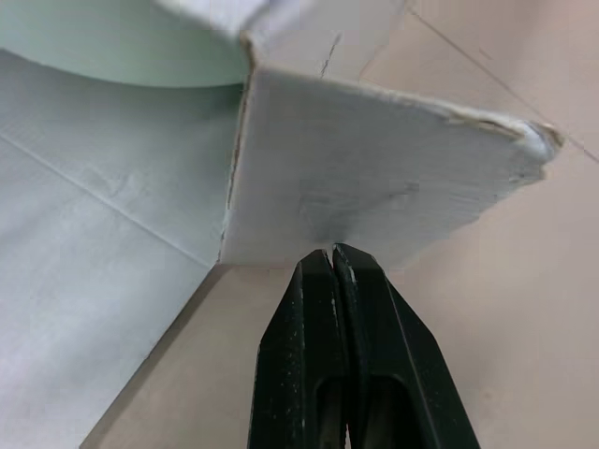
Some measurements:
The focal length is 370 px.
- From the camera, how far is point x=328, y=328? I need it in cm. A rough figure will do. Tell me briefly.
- About 6 centimeters.
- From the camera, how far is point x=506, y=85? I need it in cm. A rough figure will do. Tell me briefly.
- About 18 centimeters.
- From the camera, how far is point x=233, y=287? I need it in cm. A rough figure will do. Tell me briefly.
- About 11 centimeters.
